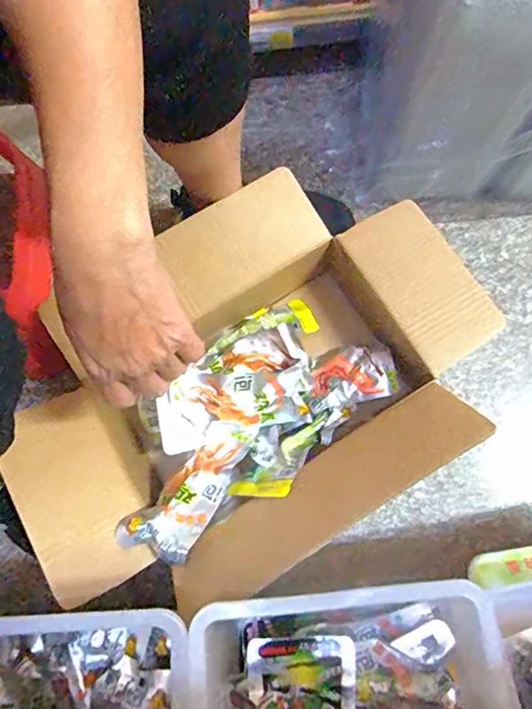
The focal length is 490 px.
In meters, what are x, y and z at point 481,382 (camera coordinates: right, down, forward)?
(0.293, 0.036, 0.664)

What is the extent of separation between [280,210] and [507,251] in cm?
35.5

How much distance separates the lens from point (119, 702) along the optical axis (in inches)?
17.96

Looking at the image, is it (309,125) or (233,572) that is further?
(309,125)

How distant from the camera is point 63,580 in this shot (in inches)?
19.09

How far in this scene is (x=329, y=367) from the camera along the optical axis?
2.107 feet

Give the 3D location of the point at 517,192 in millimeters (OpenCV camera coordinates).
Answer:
(346, -224, 656)

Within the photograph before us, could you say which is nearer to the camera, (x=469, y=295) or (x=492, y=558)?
(x=492, y=558)

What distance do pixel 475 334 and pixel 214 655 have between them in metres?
0.410

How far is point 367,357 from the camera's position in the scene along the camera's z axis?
0.627 meters

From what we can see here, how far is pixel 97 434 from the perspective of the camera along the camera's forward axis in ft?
1.837

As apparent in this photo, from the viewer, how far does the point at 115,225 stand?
25.8cm

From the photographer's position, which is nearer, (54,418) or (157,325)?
(157,325)

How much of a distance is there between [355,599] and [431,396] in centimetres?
21.6

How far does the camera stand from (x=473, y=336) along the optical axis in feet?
1.772

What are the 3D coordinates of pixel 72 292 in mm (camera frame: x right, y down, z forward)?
(-108, -35, 277)

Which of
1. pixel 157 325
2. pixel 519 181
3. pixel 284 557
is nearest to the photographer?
pixel 157 325

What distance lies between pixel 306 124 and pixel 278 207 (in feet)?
0.775

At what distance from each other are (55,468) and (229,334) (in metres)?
0.257

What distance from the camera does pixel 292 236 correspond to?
23.04 inches

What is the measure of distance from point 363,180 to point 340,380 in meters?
0.298

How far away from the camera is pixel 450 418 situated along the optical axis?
0.497 meters

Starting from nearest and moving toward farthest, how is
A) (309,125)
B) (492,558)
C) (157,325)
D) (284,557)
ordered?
(157,325) → (492,558) → (284,557) → (309,125)
